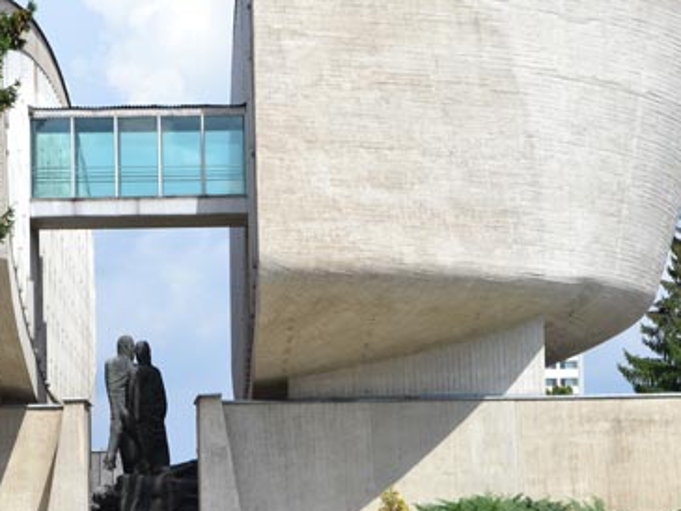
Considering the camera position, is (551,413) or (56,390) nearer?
(551,413)

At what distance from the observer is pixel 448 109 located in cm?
2936

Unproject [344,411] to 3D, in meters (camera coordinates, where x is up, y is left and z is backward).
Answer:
(-3.10, -0.07, -30.55)

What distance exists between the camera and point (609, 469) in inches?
1223

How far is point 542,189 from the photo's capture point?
30.1 metres

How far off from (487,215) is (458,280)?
1367 millimetres

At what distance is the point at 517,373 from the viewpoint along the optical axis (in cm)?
3161

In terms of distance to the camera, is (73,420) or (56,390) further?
(56,390)

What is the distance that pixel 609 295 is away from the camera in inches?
1262

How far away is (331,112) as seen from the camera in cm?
2873

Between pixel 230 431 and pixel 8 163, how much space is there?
690 cm

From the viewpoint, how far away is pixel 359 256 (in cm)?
2864

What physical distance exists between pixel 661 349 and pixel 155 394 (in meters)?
26.9

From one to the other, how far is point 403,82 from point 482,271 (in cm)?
389

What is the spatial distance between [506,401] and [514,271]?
111 inches

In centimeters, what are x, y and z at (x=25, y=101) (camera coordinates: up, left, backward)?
(310, 632, -3048)

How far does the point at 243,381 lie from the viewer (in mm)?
37481

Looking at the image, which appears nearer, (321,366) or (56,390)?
(321,366)

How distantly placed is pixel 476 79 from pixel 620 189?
407cm

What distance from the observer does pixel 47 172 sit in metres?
30.7

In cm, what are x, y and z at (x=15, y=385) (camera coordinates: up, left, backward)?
(-261, 653, -3043)
